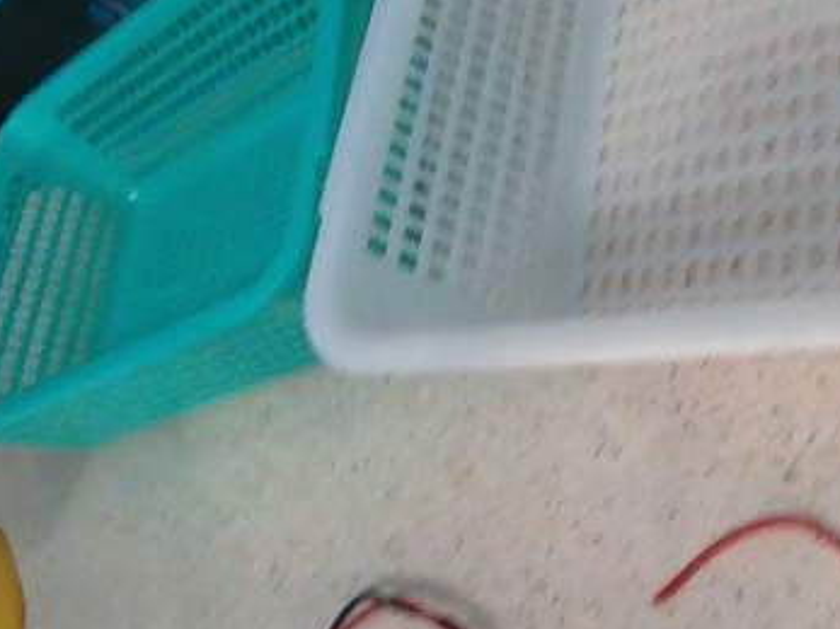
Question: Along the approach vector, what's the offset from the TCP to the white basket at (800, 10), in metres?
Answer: 0.31 metres

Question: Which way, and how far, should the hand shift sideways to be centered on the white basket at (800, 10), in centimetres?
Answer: 14 centimetres to the right

